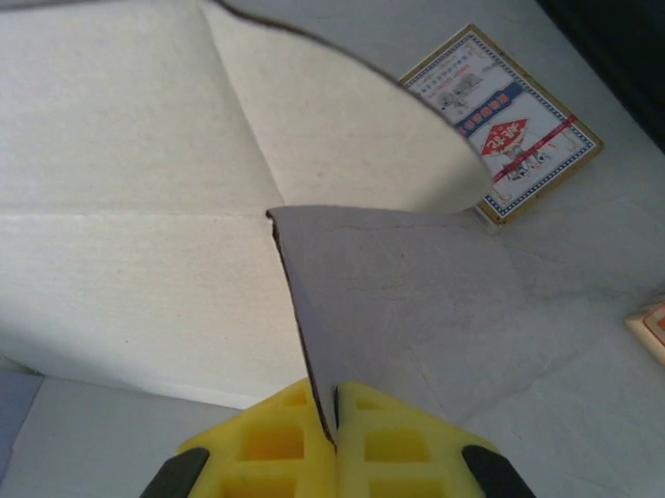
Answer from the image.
How far forward is the small patterned card pack seen at x=504, y=125, measured from the fingertips along where the gripper points?
1: 8.1 centimetres 2: 19.8 centimetres 3: 31.0 centimetres 4: 12.6 centimetres
4: 12.6 centimetres
I need to line up with the small patterned card pack seen at x=504, y=125. How far sideways?
1: left by 7.9 centimetres 2: right by 7.9 centimetres
2: right by 7.9 centimetres
